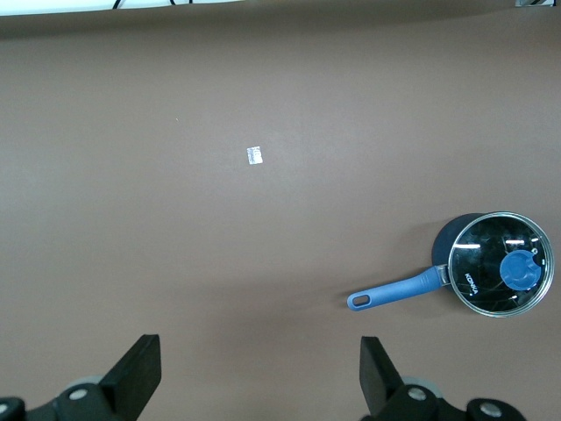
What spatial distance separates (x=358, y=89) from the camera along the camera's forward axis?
617 millimetres

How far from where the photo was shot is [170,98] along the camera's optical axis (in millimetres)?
625

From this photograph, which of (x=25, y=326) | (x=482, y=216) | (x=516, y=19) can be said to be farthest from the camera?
(x=25, y=326)

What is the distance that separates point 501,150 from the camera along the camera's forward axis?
2.014 ft

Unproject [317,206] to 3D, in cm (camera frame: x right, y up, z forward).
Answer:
(6.4, 1.4, 62.7)

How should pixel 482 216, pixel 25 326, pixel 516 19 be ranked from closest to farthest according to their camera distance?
pixel 482 216, pixel 516 19, pixel 25 326

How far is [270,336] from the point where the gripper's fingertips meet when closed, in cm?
50.4

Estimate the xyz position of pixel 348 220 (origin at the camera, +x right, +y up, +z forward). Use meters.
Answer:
(0.120, -0.011, 0.627)

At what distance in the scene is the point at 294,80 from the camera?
61.9cm

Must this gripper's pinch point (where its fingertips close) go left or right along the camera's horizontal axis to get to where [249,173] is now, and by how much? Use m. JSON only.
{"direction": "left", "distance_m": 0.052}

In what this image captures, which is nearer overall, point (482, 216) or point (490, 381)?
point (482, 216)

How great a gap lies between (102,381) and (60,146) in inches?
25.87

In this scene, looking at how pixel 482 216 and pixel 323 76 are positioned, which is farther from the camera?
pixel 323 76

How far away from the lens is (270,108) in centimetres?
62.2

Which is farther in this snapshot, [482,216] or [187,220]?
[187,220]

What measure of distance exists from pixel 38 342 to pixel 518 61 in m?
1.041

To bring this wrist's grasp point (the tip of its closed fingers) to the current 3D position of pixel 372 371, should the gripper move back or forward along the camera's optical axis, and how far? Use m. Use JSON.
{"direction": "back", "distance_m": 0.037}

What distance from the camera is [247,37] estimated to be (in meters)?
0.617

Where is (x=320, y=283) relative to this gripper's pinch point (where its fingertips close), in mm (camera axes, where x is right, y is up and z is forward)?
(79, -67, 468)

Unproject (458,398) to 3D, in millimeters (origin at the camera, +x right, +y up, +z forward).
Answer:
(329, -347, 633)

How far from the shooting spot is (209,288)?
0.638m

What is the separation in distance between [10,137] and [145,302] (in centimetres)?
40.3

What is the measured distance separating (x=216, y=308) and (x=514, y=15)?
2.494 ft

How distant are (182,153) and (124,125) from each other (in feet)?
0.399

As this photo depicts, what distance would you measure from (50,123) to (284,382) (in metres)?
0.659

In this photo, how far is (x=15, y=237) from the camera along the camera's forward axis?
25.38 inches

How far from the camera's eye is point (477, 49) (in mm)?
608
